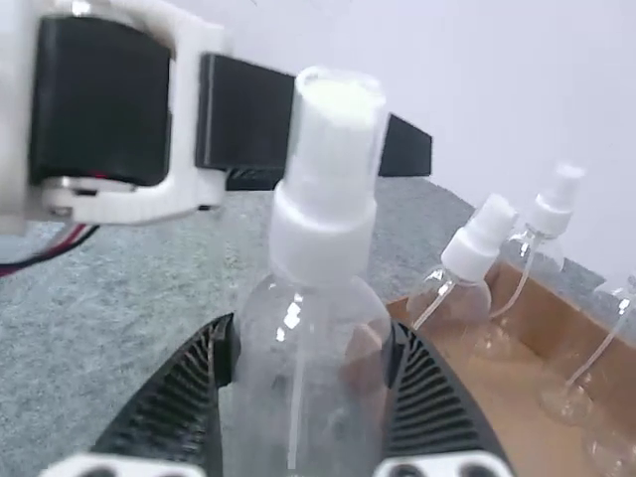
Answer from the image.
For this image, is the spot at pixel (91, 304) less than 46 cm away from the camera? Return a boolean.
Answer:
true
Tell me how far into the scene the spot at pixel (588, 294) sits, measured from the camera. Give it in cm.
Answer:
43.4 cm
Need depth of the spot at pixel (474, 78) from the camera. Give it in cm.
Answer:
51.2 cm
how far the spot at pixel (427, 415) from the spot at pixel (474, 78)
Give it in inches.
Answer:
19.5 in
